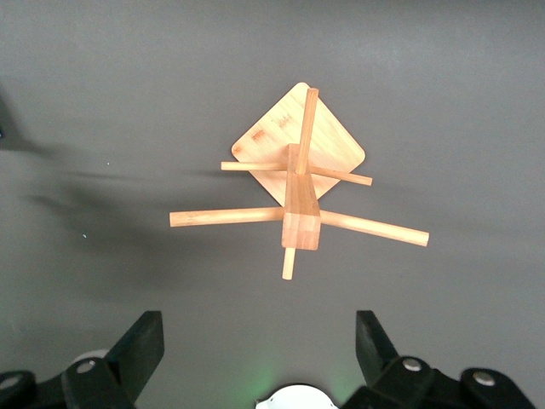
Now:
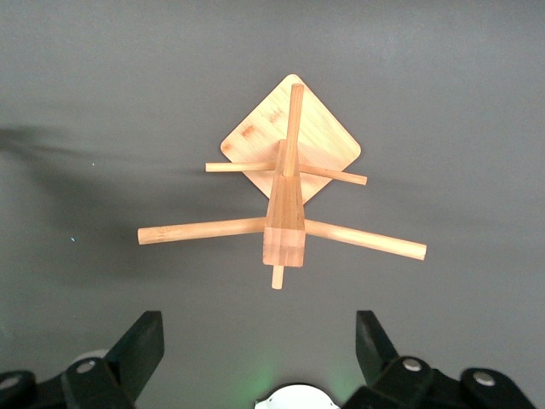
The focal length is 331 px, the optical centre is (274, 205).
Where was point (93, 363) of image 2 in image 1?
on the gripper
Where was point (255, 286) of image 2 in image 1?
[260, 286]
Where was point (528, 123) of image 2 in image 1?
[524, 134]
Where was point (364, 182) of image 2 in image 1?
[369, 183]
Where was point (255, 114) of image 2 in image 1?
[266, 119]
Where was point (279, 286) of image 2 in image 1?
[289, 277]
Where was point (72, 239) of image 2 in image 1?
[84, 236]
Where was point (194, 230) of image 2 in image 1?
[219, 216]
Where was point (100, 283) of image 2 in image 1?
[109, 279]
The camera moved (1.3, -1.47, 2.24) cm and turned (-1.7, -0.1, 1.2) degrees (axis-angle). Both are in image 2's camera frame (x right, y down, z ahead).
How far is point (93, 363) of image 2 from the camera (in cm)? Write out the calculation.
Match in image 1: it moves with the camera, so can't triangulate
Depth by eye ≈ 10.8 cm
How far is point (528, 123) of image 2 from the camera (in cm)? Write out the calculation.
Match in image 1: (524, 134)
Lens distortion: small
Corrected for the turn = (524, 134) rotated by (1.7, 0.1, -1.2) degrees = (525, 118)
Parallax in y = 118 - 123 = -5 px, too small to triangulate
Depth by eye ≈ 48.9 cm
